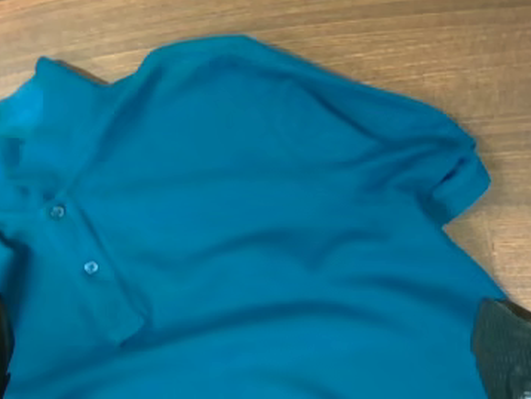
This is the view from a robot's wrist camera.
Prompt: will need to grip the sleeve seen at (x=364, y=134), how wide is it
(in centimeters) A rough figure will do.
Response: Roughly 8 centimeters

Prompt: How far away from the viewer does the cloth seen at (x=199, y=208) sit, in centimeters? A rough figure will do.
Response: Roughly 40 centimeters

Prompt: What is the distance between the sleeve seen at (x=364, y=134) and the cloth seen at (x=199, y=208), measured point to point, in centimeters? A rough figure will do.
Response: Roughly 15 centimeters

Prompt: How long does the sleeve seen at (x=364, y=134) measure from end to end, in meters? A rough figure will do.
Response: Roughly 0.17 meters

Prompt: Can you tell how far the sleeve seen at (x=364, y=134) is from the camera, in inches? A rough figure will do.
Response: Roughly 15 inches

